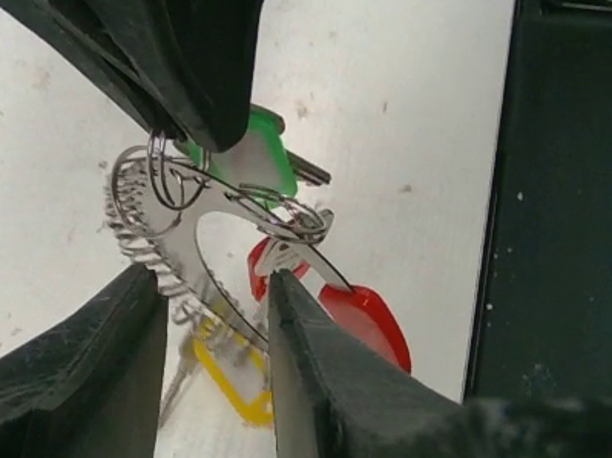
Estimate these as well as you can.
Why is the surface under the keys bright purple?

It isn't purple; it's whitish.

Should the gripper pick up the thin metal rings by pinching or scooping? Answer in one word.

Pinching

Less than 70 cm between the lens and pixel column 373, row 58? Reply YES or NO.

YES

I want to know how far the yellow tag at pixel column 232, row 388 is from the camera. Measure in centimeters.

Around 28.3 cm

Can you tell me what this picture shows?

Dark gripper fingers hover over a bunch of metal rings and colourful key-like items in green, red and yellow, lying on a pale, speckled surface.

